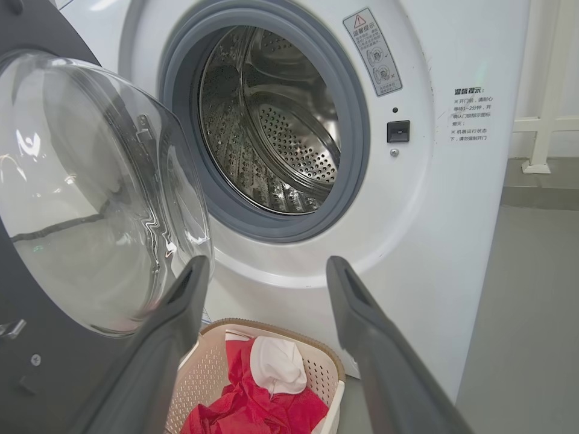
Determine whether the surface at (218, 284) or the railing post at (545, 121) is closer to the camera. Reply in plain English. Of the railing post at (545, 121) and the surface at (218, 284), the one nearer the lens is the surface at (218, 284).
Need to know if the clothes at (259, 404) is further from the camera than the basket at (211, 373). no
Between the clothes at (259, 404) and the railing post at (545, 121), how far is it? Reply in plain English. distance from the railing post at (545, 121) to the clothes at (259, 404) is roughly 0.957 m
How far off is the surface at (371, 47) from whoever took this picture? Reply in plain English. The image puts the surface at (371, 47) at a depth of 0.266 m.
